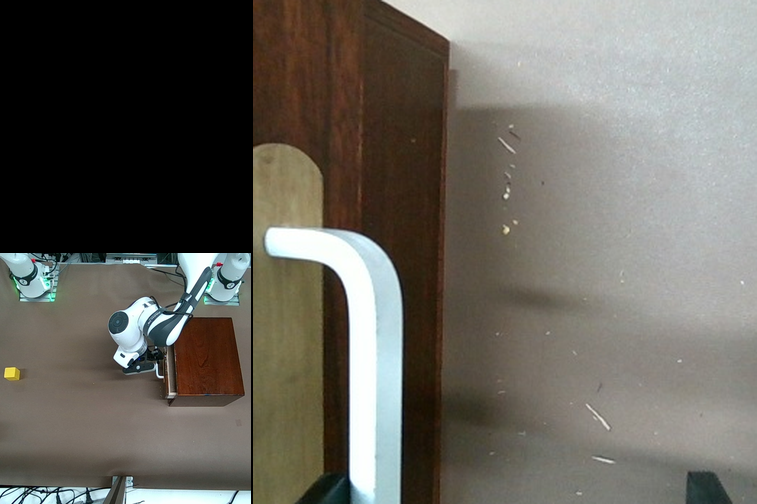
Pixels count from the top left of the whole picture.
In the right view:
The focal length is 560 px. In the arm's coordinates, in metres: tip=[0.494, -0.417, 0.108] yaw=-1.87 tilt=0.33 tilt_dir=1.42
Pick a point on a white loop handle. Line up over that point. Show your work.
White loop handle: pixel (375, 401)
Going straight down, the gripper lands at: (617, 372)
Gap right in the picture ≈ -0.024 m
Gap up in the picture ≈ 0.036 m (measured in the arm's xy plane; from this camera angle, the point appears below the landing spot)
Picture right, in the arm's axes = (cos(yaw), sin(yaw)) = (cos(-1.87), sin(-1.87)) = (-0.295, -0.956)
Picture up, in the arm's axes = (-sin(yaw), cos(yaw)) = (0.956, -0.295)
Move = gap right × picture right + gap up × picture up = -0.024 × (-0.295, -0.956) + 0.036 × (0.956, -0.295) = (0.041, 0.012) m
New position = tip + move = (0.494, -0.417) + (0.041, 0.012) = (0.535, -0.405) m
Length of the move = √(0.041² + 0.012²) = 0.043 m
Lined up before moving (within 0.02 m)? 0.043 ≥ 0.02, so no
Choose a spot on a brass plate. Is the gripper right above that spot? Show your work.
Brass plate: pixel (278, 358)
Going straight down, the gripper lands at: (617, 372)
Gap right in the picture ≈ -0.065 m
Gap up in the picture ≈ 0.041 m
Picture right, in the arm's axes = (cos(yaw), sin(yaw)) = (cos(-1.87), sin(-1.87)) = (-0.295, -0.956)
Picture up, in the arm's axes = (-sin(yaw), cos(yaw)) = (0.956, -0.295)
Move = gap right × picture right + gap up × picture up = -0.065 × (-0.295, -0.956) + 0.041 × (0.956, -0.295) = (0.058, 0.050) m
New position = tip + move = (0.494, -0.417) + (0.058, 0.050) = (0.552, -0.367) m
Length of the move = √(0.058² + 0.050²) = 0.077 m
Lined up (within 0.02 m)? 0.077 ≥ 0.02, so no
